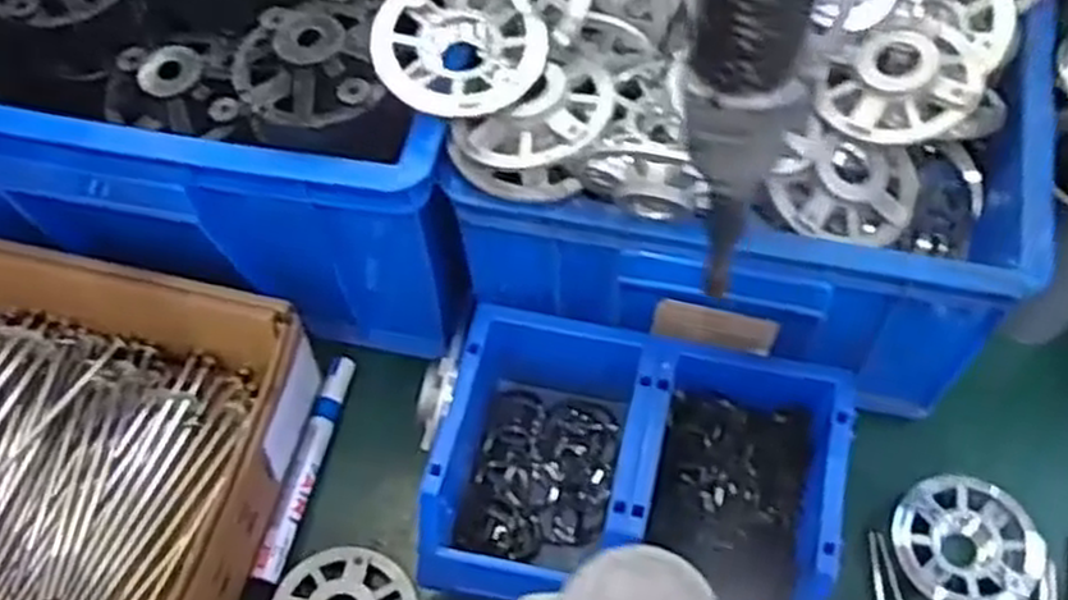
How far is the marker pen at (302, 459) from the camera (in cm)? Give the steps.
Edges: (347, 357), (263, 584)
Real span across the view ≈ 14.2 cm
Span in pixels = √((347 - 263)² + (584 - 357)²) = 242 px
Focal length ≈ 960 px
Depth = focal length · real span / span in pixels = 960 · 14.2 / 242 = 56.3 cm
